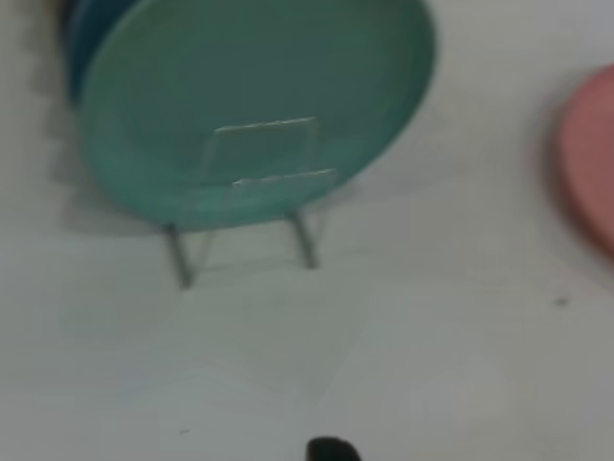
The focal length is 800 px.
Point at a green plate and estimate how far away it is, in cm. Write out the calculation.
Pixel: (233, 104)
Edge pixels: (79, 109), (415, 109)
Size in the image = 415 − 79 = 336 px
Physical size ≈ 20.0 cm
Depth = focal length × physical size / size in the image = 800 × 20.0 / 336 = 47.6 cm
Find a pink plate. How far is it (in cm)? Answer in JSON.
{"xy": [588, 136], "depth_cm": 58.9}
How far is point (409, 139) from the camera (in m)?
0.58
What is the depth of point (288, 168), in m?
0.52
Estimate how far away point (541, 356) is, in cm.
51.5
